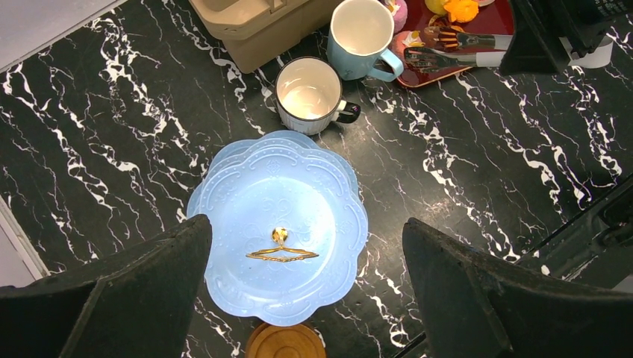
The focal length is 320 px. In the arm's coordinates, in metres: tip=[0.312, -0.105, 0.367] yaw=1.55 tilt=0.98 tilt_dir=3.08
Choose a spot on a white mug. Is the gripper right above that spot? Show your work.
White mug: pixel (313, 106)
Spot straight below the gripper: (296, 217)
Offset right in the picture ≈ 0.023 m
Offset up in the picture ≈ 0.145 m
Picture right, in the arm's axes = (cos(yaw), sin(yaw)) = (cos(1.55), sin(1.55)) = (0.021, 1.000)
Picture up, in the arm's axes = (-sin(yaw), cos(yaw)) = (-1.000, 0.021)
Move = offset right · picture right + offset up · picture up = 0.023 · (0.021, 1.000) + 0.145 · (-1.000, 0.021) = (-0.145, 0.026) m
Goal = tip + move = (0.312, -0.105) + (-0.145, 0.026) = (0.167, -0.079) m
Length of the move = √((-0.145)² + 0.026²) = 0.147 m
Lined up (within 0.02 m)? 0.147 ≥ 0.02, so no
